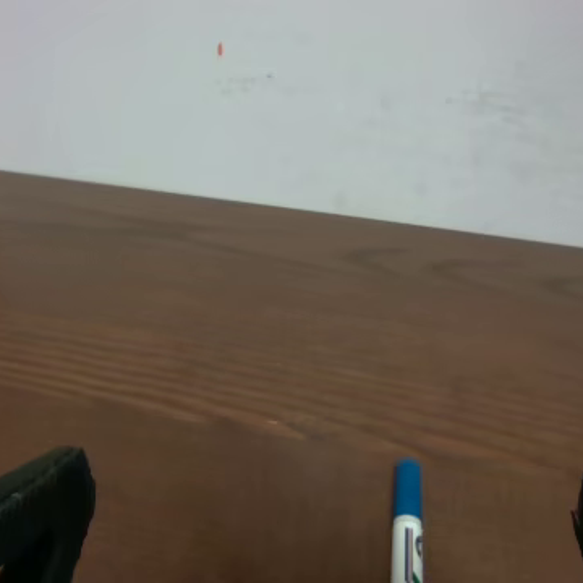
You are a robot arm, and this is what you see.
Lining the jaws up with the blue marker requires a translation of 3.6 centimeters to the right and 14.6 centimeters down.
Along the gripper's pointing direction, the blue marker lies ahead of the fingertips by 9.8 centimeters.
